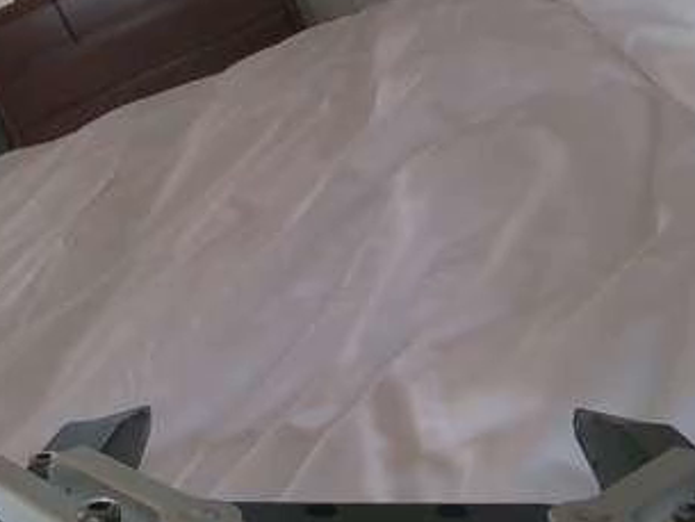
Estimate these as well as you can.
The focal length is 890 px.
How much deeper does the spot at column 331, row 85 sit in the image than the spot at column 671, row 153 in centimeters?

Roughly 51.5 centimetres.

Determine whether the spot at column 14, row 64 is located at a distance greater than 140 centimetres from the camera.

Yes.

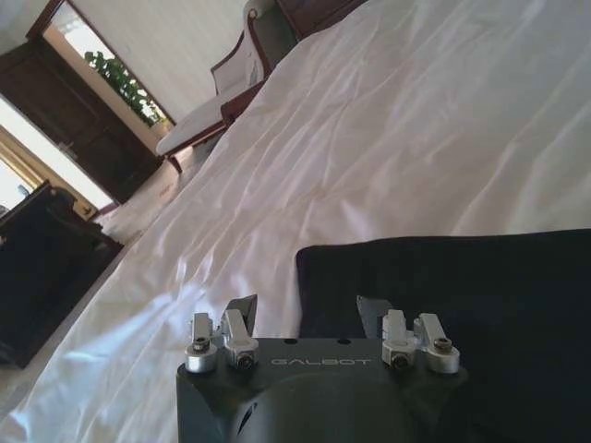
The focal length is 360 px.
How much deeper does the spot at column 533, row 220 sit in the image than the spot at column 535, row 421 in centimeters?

Roughly 9.6 centimetres.

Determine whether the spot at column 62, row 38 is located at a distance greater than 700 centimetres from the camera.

No.

